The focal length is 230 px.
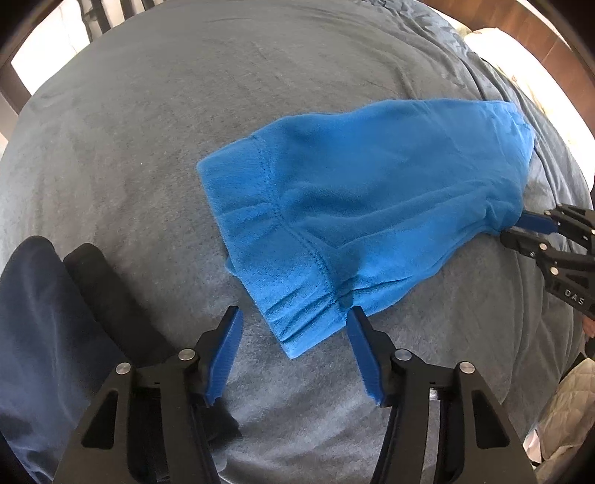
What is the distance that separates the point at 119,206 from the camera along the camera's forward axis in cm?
15.8

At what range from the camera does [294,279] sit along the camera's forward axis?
111mm

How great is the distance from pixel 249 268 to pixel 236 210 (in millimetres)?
30

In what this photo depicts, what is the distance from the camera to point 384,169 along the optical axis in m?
0.155

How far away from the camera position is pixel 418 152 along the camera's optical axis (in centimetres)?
17.0

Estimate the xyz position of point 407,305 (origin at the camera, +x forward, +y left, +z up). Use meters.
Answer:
(0.152, -0.085, -0.039)

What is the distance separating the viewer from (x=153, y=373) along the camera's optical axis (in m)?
0.063

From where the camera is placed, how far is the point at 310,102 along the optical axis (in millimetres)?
196

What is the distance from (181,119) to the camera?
182 millimetres

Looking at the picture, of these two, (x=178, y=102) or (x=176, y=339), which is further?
(x=178, y=102)

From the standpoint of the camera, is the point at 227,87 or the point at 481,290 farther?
the point at 227,87

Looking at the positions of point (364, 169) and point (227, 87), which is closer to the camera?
point (364, 169)

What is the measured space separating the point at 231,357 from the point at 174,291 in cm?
7.9

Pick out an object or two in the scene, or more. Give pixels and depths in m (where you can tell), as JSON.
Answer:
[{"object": "grey bed cover", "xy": [149, 149], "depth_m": 0.172}, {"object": "black roll", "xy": [100, 283]}, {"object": "white pillow", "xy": [491, 41]}, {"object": "elastic waistband", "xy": [298, 328], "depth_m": 0.115}]

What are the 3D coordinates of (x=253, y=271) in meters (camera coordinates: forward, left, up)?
(0.109, 0.020, -0.009)

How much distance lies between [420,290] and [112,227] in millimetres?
263

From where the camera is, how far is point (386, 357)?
73mm

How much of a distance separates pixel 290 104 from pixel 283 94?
0.019m
